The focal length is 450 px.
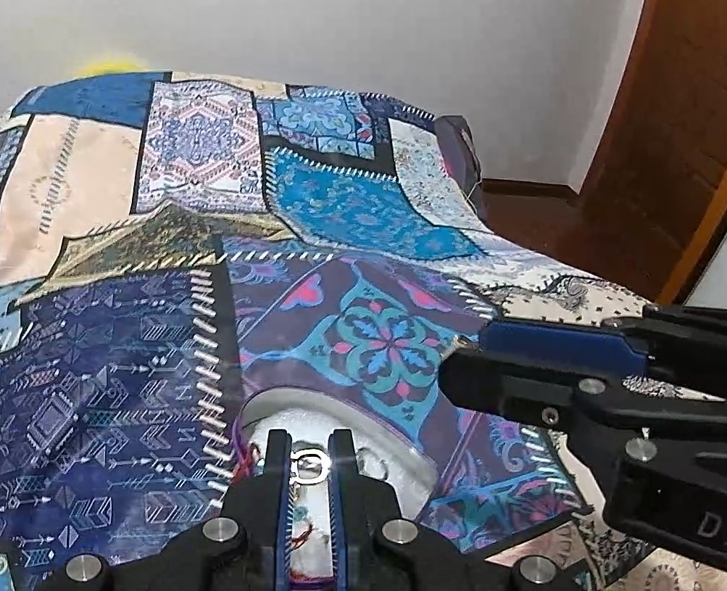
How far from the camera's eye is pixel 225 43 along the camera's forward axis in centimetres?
117.5

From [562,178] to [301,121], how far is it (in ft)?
6.267

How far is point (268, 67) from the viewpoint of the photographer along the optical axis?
4.217 ft

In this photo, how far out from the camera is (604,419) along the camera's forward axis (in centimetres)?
8.5

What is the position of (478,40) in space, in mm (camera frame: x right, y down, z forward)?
(461, -974, 1470)

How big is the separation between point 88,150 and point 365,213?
388 millimetres

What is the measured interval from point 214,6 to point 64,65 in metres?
0.486

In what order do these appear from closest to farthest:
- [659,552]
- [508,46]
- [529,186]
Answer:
[659,552], [508,46], [529,186]

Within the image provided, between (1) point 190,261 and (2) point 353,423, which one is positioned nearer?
(2) point 353,423

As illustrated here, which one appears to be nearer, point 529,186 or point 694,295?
point 694,295

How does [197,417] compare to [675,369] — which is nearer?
[675,369]

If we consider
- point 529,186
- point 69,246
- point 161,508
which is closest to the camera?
point 161,508

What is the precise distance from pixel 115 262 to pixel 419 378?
0.818 ft

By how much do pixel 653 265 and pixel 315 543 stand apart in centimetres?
202.2

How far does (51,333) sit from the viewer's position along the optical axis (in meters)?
0.228

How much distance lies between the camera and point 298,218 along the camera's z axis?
1.644 ft

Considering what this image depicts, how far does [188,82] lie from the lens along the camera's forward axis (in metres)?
0.643

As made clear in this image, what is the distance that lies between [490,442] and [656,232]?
74.96 inches

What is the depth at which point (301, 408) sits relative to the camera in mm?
222

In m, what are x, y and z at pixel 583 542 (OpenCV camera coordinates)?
(0.136, 0.142, 0.212)

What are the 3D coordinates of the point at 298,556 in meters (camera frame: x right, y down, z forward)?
(-0.025, 0.107, 0.160)

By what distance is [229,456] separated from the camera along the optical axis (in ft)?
0.684

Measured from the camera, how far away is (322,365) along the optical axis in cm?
26.1
